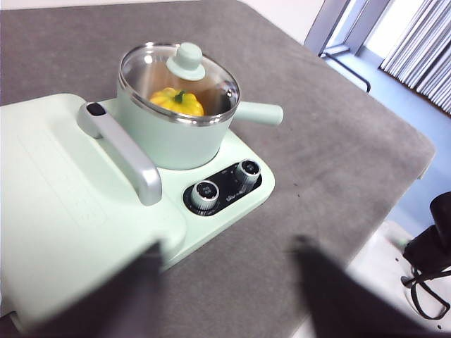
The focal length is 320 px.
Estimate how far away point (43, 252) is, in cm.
27.8
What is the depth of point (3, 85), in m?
0.505
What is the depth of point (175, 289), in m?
0.381
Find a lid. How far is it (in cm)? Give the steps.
Location: (187, 70)
Edge pixels: (124, 57), (236, 104)
Span in the image = sqrt((236 - 124)**2 + (104 - 57)**2) = 121 px
True span ~ 15.3 cm
Distance from the camera = focal length * true span / span in the image = 320 * 15.3 / 121 = 40.5 cm
